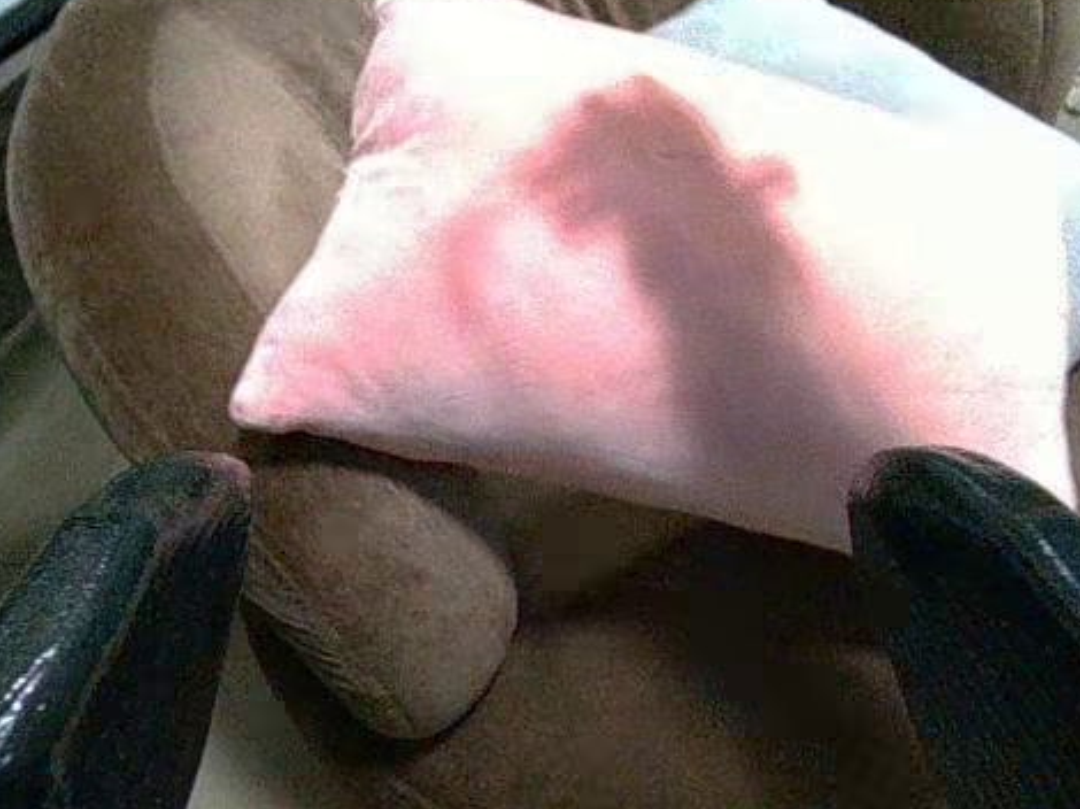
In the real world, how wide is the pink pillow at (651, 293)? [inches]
9.1 in wide.
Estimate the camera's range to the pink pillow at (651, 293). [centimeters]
I'd estimate 42.8 cm.
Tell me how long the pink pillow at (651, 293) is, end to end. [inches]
About 14.3 in, I think.
